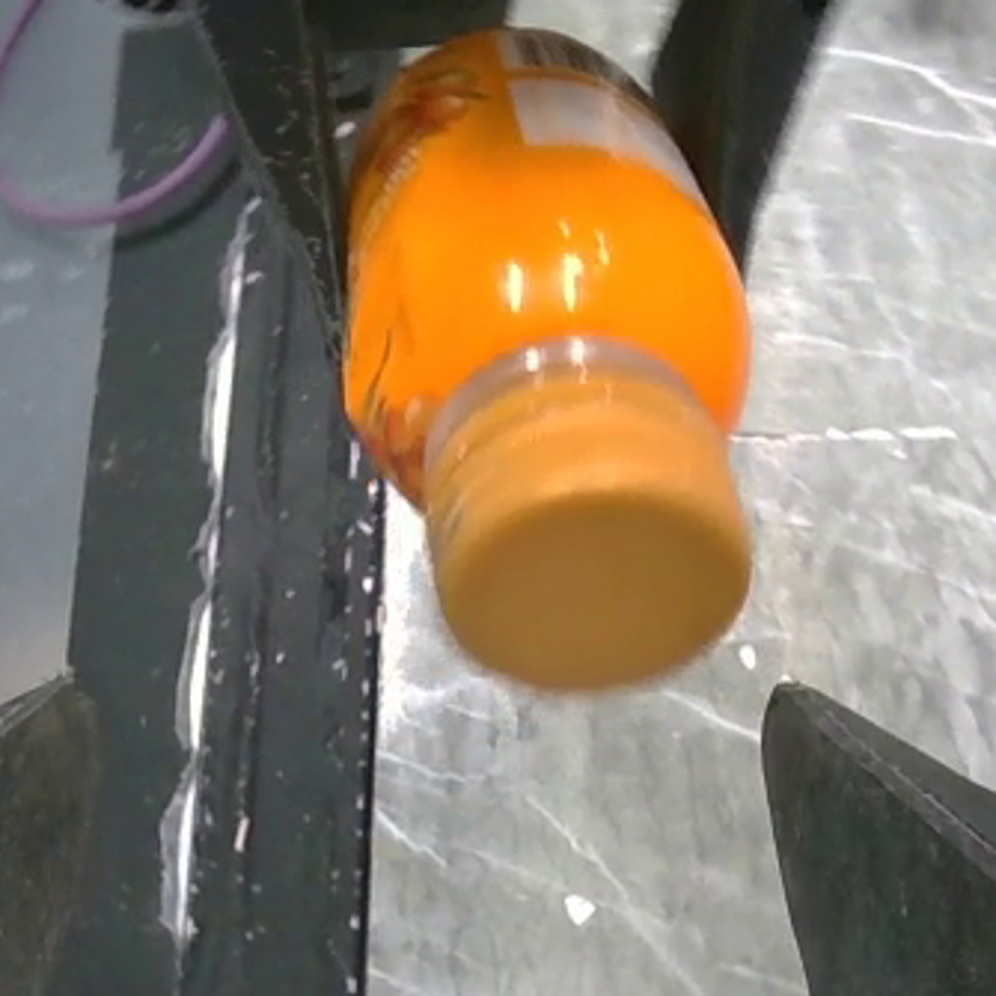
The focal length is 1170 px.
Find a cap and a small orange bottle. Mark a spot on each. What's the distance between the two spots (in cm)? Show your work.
Cap: at (587, 527), depth ≈ 13.4 cm
Small orange bottle: at (548, 319), depth ≈ 15.4 cm
Gap in the image plane ≈ 2.8 cm
Depth gap = 15.4 - 13.4 = 2.0 cm
Distance = sqrt(gap in the image plane^2 + depth gap^2) = sqrt(2.8^2 + 2.0^2) = 3.4 cm
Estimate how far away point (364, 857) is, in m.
0.41
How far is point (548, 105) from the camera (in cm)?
17.8
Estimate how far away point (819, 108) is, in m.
0.48
